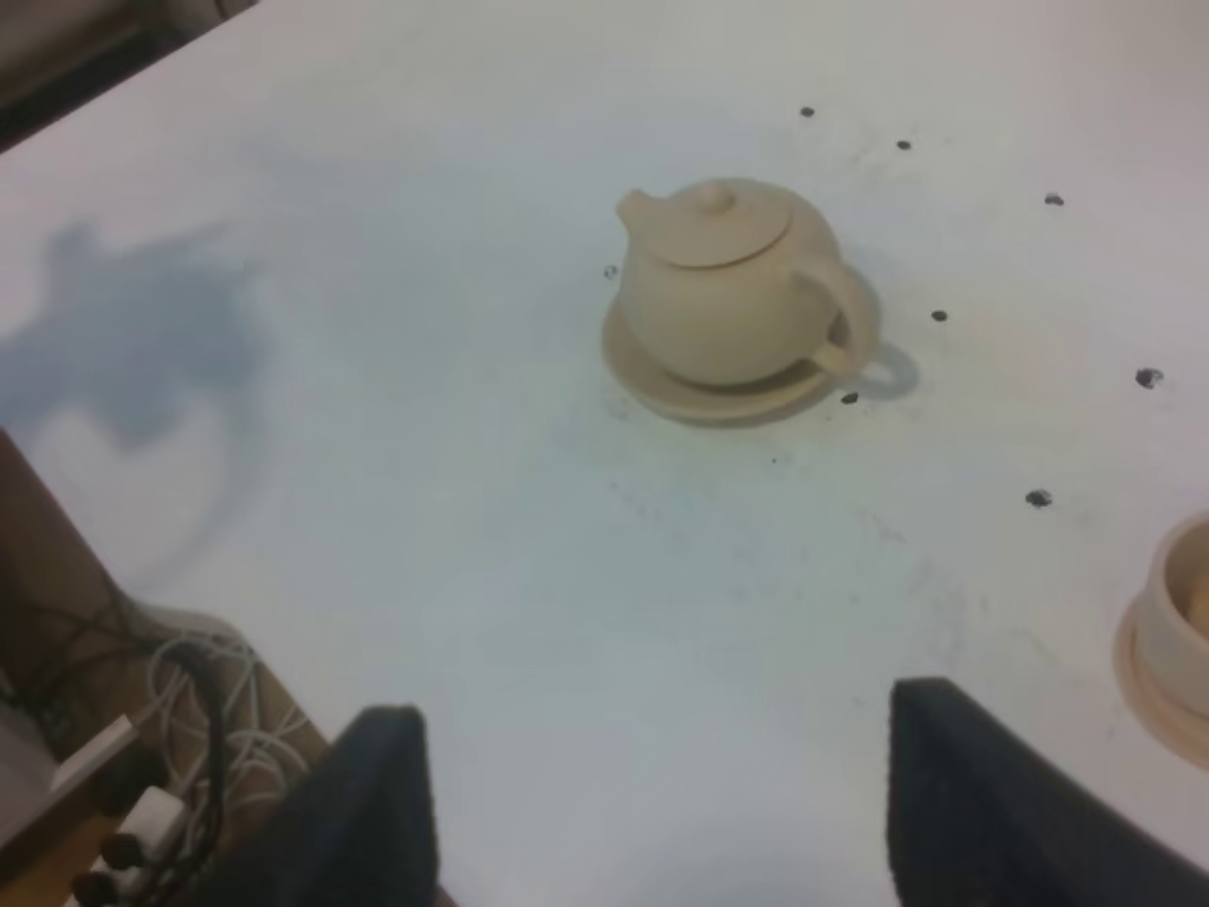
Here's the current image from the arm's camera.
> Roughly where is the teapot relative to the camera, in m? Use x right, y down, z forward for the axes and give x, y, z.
0.050, -0.064, 0.422
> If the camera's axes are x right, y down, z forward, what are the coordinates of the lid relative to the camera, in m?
0.043, -0.091, 0.431
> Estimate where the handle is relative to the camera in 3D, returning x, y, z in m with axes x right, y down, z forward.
0.080, -0.068, 0.412
